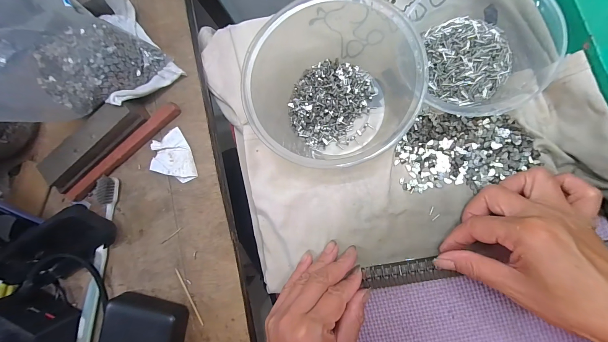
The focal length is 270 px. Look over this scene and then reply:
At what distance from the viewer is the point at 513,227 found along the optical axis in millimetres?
193

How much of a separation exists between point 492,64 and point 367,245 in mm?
206

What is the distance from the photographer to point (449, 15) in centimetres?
27.0

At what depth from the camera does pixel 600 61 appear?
0.207 metres

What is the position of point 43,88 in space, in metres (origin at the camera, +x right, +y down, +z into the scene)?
(-0.251, -0.080, 0.263)

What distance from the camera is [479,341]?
0.822 ft

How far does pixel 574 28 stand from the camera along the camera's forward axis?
0.711 feet

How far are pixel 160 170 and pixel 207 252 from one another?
94 mm

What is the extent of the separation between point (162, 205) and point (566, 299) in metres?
0.328

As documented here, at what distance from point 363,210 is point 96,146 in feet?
0.876

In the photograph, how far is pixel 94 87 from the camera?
244 mm

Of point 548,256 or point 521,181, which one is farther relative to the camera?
point 521,181

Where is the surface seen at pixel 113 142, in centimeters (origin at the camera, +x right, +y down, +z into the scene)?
(-18.8, -2.8, 27.0)

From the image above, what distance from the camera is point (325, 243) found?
27.5 centimetres

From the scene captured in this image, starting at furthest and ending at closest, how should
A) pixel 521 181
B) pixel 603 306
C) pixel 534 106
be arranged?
pixel 534 106 > pixel 521 181 > pixel 603 306

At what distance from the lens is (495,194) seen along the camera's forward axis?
22.4 centimetres

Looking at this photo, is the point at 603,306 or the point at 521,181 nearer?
the point at 603,306

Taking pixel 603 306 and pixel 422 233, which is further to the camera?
pixel 422 233

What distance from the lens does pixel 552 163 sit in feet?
0.778

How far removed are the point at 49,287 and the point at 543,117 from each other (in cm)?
50.5

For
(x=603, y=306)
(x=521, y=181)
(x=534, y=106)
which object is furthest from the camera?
(x=534, y=106)

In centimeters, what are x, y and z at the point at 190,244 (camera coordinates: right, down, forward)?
(-11.3, 7.3, 27.0)

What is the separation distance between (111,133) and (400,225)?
29.1cm
